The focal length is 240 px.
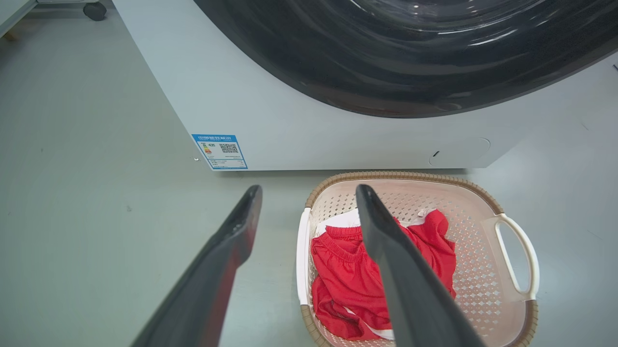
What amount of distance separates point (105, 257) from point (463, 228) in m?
0.627

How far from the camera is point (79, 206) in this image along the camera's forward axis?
444mm

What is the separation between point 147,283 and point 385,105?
1.531 feet

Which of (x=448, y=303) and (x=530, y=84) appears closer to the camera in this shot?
(x=448, y=303)

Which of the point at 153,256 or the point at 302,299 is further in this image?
the point at 153,256

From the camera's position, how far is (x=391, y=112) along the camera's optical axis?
11.35 inches

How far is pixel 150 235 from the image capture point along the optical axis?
43.1cm

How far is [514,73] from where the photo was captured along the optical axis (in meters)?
0.256

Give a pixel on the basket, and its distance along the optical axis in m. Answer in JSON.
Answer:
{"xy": [405, 176], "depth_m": 0.352}

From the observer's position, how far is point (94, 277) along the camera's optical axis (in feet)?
1.266

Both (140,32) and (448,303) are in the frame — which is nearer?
(448,303)

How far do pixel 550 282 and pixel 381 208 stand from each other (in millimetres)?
628

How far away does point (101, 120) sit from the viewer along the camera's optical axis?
54.9cm

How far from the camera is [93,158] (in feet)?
1.629

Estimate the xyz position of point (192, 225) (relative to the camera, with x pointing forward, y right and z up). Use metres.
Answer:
(0.447, -0.225, -0.079)

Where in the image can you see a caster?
(93,9)

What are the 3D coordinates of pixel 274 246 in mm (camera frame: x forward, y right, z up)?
(444, -66, -117)

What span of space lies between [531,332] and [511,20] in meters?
0.353

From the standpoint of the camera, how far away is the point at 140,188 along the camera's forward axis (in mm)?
473
